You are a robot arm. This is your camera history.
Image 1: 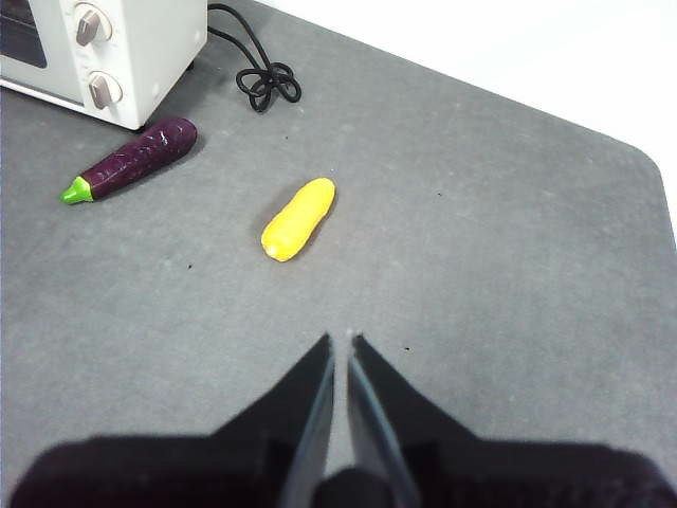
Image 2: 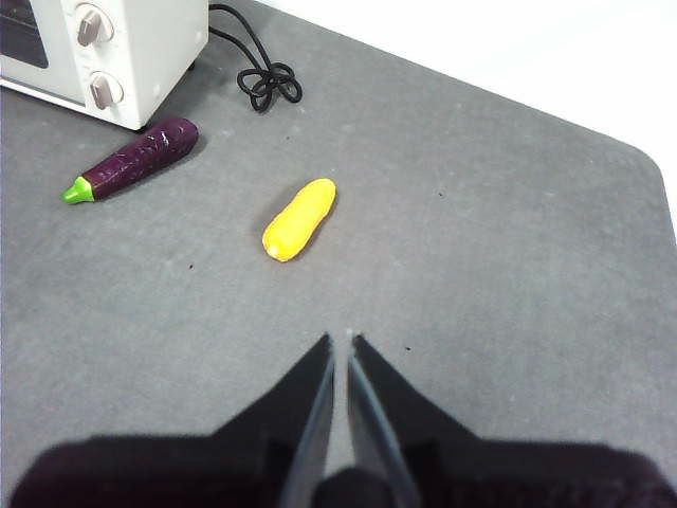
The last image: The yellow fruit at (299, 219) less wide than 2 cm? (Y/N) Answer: N
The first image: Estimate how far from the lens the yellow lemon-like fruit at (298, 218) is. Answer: Approx. 52.1 cm
